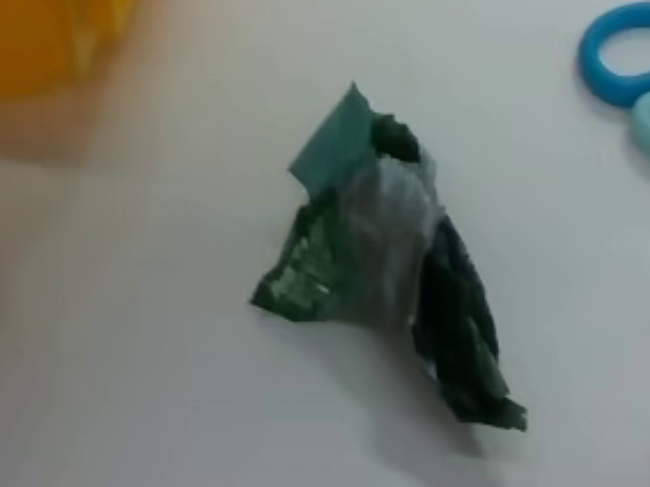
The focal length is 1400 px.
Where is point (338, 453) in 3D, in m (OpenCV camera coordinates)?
(0.002, 0.039, 0.270)

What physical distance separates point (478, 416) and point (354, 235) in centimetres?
4.1

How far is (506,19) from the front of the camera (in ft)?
1.118

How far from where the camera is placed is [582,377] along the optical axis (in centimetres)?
28.1

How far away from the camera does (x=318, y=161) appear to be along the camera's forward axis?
0.284m

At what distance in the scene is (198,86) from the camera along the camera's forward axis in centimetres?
32.7

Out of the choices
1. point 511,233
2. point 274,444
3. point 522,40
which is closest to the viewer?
point 274,444

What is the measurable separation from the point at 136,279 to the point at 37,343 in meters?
0.025

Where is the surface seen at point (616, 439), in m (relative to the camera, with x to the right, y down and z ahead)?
(0.054, 0.036, 0.273)

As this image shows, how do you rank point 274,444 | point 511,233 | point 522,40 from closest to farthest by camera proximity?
point 274,444 → point 511,233 → point 522,40

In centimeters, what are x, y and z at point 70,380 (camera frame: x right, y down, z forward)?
(-5.1, 2.7, 27.8)

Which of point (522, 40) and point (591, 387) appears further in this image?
point (522, 40)

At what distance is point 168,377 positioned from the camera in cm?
27.9

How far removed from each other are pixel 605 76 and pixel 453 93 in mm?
34

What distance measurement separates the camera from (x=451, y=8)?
0.343 metres

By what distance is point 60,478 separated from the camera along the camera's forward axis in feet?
0.871

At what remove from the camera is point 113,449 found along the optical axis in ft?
0.884

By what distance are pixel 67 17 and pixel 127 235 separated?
50 mm

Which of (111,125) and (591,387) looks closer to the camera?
(591,387)

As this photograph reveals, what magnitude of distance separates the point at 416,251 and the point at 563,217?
1.83 inches

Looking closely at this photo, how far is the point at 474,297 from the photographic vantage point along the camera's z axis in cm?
27.6

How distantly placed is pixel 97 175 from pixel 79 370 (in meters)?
0.051
